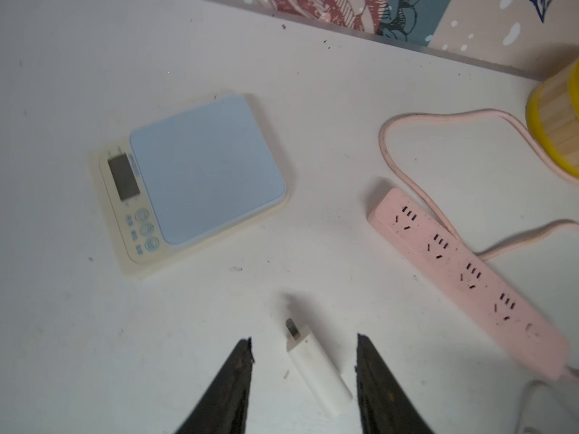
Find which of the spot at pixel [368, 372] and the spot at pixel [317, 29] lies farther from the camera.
The spot at pixel [317, 29]

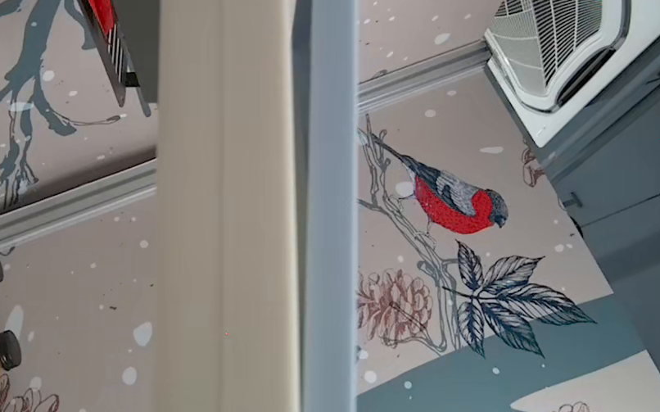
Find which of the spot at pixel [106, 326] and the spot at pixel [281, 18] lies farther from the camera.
The spot at pixel [106, 326]

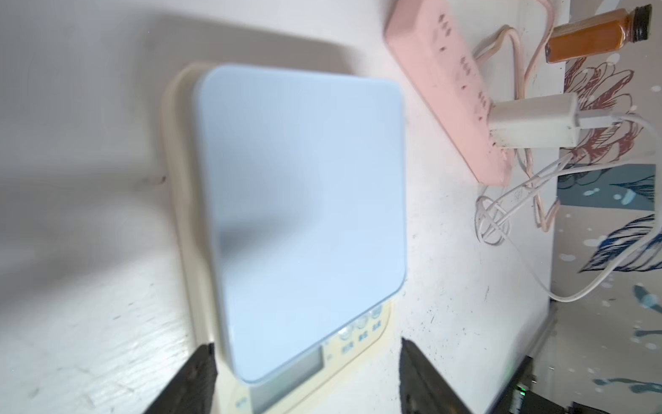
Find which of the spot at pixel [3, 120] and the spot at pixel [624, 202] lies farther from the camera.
The spot at pixel [624, 202]

